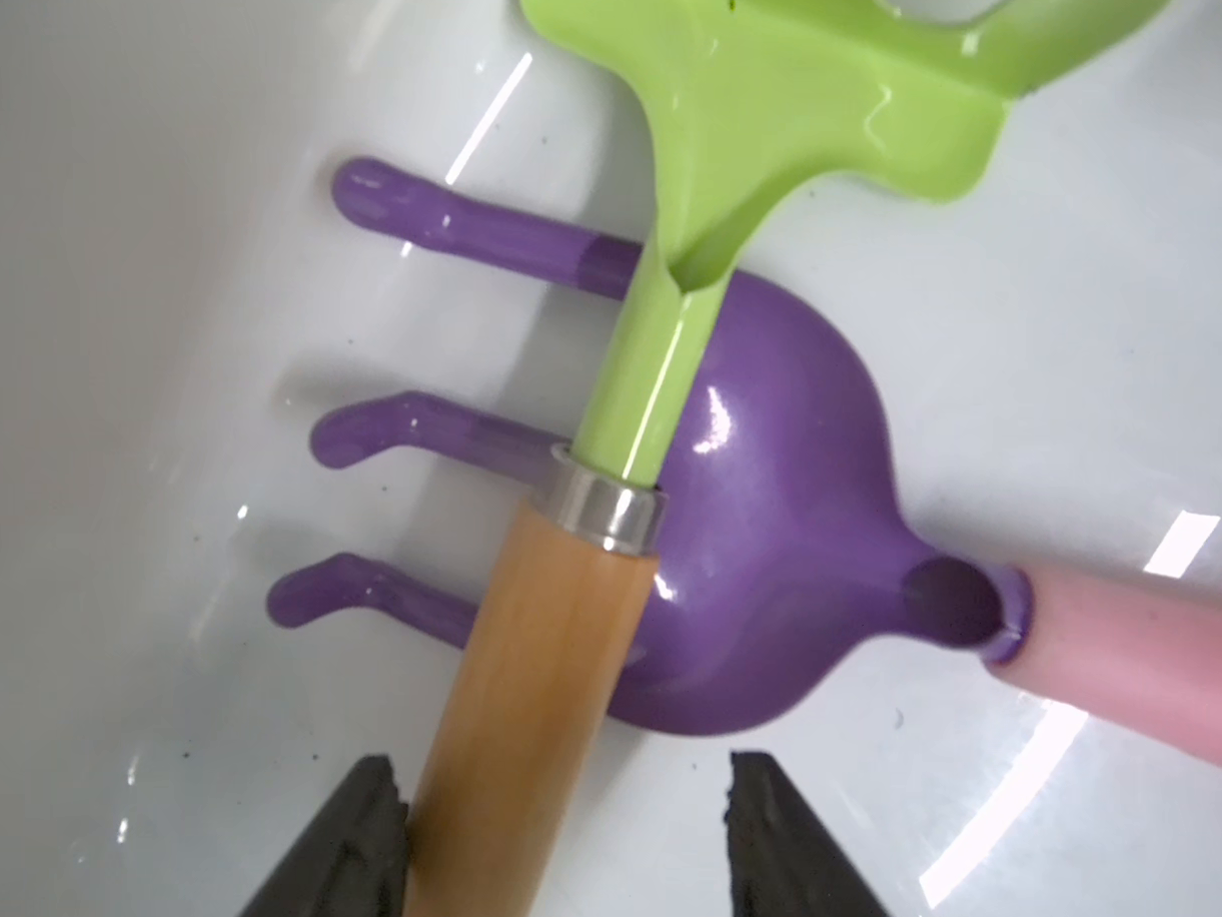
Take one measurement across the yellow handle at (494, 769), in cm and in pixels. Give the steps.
True span ≈ 2.0 cm
Edge pixels: (433, 747), (569, 798)
Apparent span = sqrt((569 - 433)^2 + (798 - 747)^2) = 145 px
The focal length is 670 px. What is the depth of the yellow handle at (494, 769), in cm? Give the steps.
Distance from the camera = focal length * true span / apparent span = 670 * 2.0 / 145 = 9.2 cm
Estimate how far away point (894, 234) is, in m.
0.10
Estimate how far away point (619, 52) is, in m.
0.10
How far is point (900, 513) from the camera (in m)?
0.10
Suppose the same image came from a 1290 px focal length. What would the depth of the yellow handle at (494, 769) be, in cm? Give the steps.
Distance from the camera = focal length * true span / apparent span = 1290 * 2.0 / 145 = 17.8 cm
